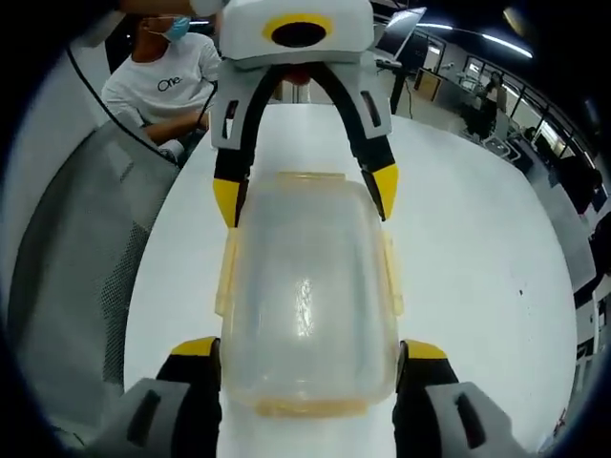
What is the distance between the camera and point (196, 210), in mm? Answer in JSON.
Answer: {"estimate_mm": 239}
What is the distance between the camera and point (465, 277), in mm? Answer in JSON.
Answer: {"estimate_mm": 209}
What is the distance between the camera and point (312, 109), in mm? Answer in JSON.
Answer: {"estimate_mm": 407}
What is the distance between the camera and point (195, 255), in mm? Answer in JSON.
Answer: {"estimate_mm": 207}
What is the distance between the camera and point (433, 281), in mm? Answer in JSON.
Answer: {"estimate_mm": 206}
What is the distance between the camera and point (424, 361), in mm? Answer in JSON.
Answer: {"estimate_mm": 71}
